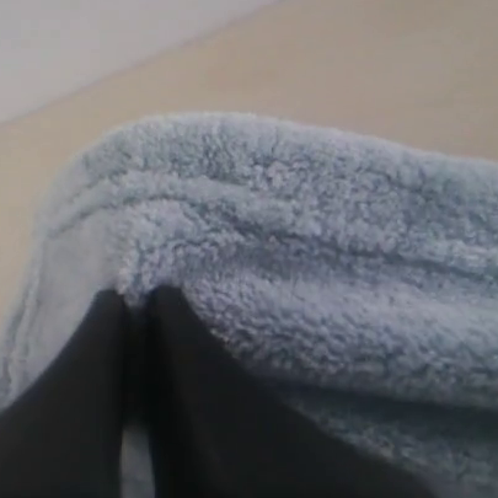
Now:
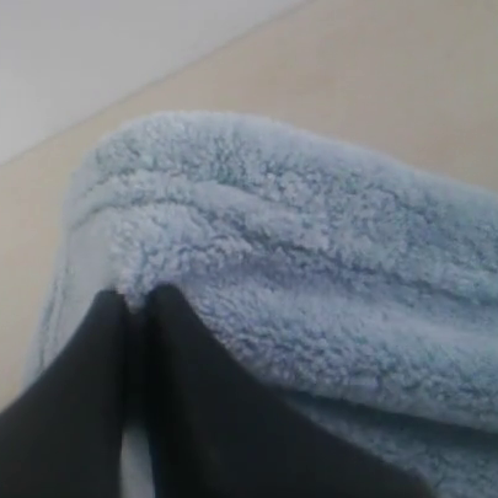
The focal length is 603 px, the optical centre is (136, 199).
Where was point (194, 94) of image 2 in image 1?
[154, 81]
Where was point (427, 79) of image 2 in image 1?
[356, 70]
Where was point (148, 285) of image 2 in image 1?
moved
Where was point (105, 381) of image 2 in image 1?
on the gripper
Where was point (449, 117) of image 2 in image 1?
[374, 99]
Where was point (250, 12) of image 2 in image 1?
[204, 13]
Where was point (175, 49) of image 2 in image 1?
[136, 41]
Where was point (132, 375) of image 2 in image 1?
on the gripper
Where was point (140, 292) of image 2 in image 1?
moved
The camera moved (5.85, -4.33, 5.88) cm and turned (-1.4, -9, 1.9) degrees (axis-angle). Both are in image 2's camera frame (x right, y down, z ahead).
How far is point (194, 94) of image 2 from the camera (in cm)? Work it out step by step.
Match in image 1: (154, 81)
Lens distortion: small
Corrected for the turn = (154, 81) rotated by (1.4, 9, -1.9) degrees = (246, 61)
Shift in x = 246 - 194 = 52 px
Pixels from centre = 246 - 136 = 110 px
Depth = (focal length * move right - pixels from centre * move ahead) / shift = (603 * 5.85 - 110 * 5.88) / 52 = (3527.55 - 646.8) / 52 = 2880.75 / 52 = 55.4 cm
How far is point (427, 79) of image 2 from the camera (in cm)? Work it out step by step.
Match in image 1: (356, 70)
Lens distortion: small
Corrected for the turn = (356, 70) rotated by (1.4, 9, -1.9) degrees = (467, 35)
Shift in y = 35 - 79 = -44 px
Pixels from centre = 35 - 199 = -164 px
Depth = (focal length * move down - pixels from centre * move ahead) / shift = (603 * (-4.33) - (-164) * 5.88) / (-44) = (-2610.99 - (-964.32)) / (-44) = -1646.67 / (-44) = 37.4 cm
